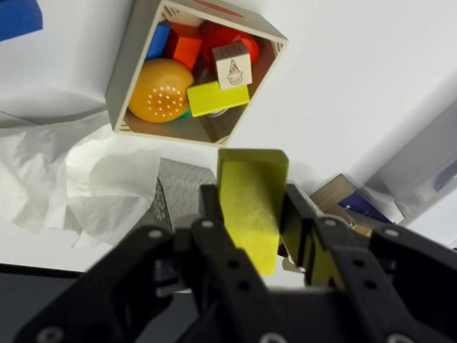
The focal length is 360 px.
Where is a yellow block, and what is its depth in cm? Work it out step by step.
Pixel: (211, 100)
Edge pixels: (189, 102), (247, 89)
Span in the image = sqrt((247 - 189)**2 + (102 - 89)**2) = 59 px
True span ~ 5.9 cm
Distance = focal length * true span / span in the image = 360 * 5.9 / 59 = 36.0 cm
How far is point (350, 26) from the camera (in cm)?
41.9
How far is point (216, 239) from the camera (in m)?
0.12
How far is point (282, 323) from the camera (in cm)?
7.5
